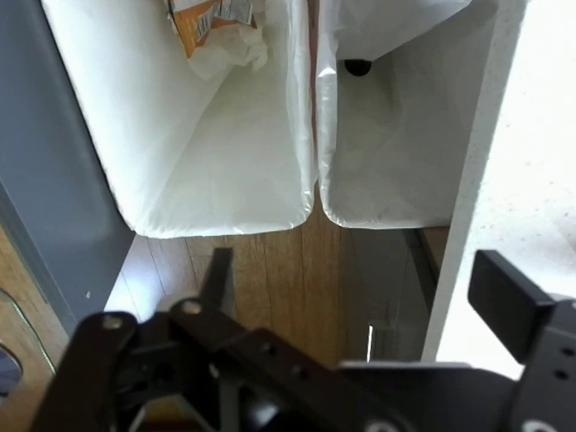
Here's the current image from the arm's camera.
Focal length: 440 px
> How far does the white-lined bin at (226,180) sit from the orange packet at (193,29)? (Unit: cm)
Roughly 33.0 cm.
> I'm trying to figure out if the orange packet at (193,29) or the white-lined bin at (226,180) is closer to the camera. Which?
It's the white-lined bin.
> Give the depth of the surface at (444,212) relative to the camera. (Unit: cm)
61.5 cm.
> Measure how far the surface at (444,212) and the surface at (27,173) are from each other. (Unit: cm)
Approximately 50.9 cm.
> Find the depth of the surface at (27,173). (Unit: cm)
It's 41.6 cm away.
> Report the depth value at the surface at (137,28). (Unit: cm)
It's roughly 64.5 cm from the lens.
